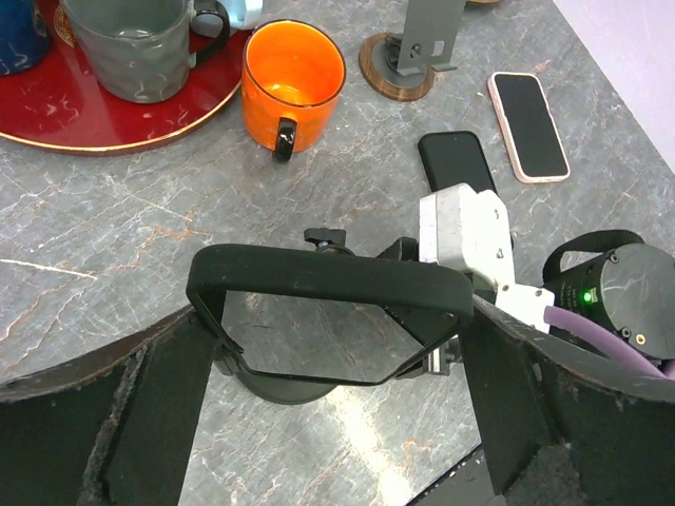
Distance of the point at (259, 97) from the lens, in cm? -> 33.5
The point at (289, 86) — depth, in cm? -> 42.0
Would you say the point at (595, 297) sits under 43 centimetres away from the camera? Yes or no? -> yes
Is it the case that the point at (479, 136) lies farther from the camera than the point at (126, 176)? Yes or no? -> yes
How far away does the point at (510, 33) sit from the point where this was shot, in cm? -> 56.5
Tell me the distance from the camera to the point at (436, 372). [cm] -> 21.6
